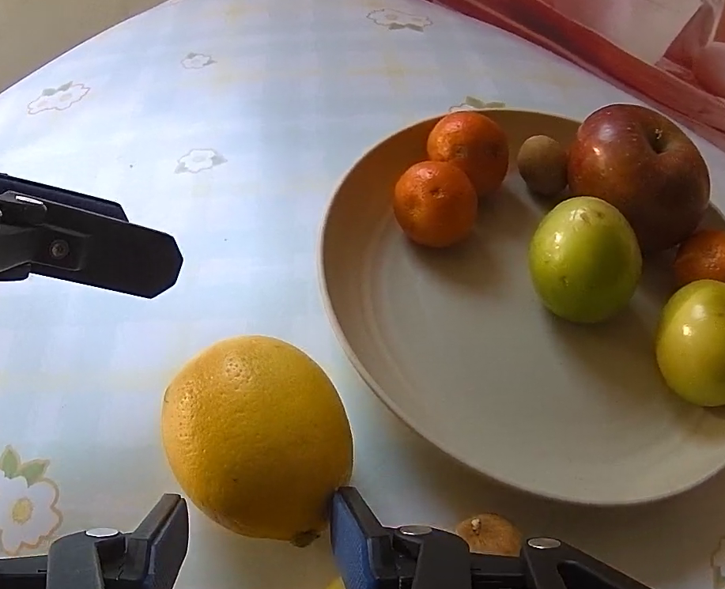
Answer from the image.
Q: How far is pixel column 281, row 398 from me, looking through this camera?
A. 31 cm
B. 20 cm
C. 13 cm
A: C
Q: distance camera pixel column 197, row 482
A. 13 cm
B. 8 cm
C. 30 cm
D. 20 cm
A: A
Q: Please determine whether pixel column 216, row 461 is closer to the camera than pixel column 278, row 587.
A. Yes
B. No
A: A
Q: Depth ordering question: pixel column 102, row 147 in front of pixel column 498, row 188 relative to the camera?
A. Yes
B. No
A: B
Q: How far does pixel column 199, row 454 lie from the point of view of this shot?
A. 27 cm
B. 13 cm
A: B
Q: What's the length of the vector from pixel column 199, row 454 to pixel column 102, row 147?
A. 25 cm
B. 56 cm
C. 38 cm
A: A
